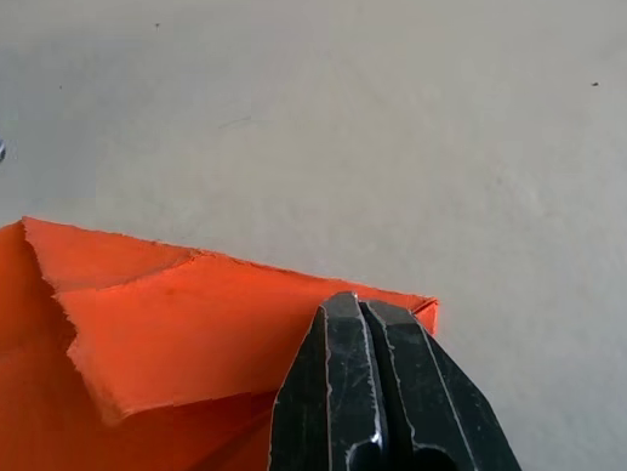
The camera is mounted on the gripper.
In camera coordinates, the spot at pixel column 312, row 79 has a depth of 16.7 cm.
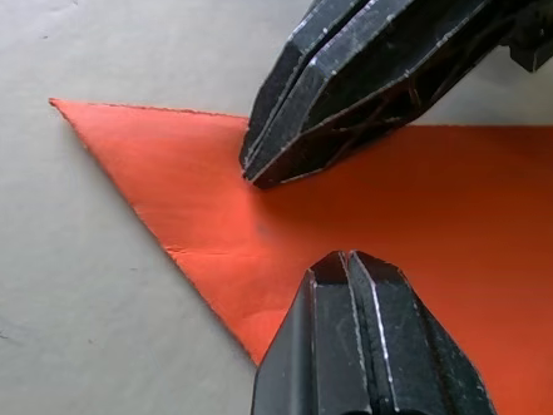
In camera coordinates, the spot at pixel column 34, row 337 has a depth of 10.1 cm.
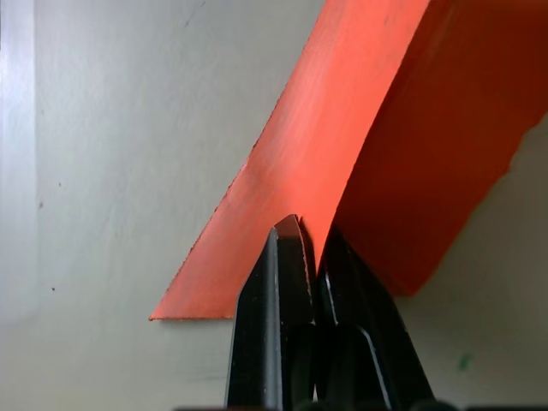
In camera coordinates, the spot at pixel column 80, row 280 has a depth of 15.5 cm.
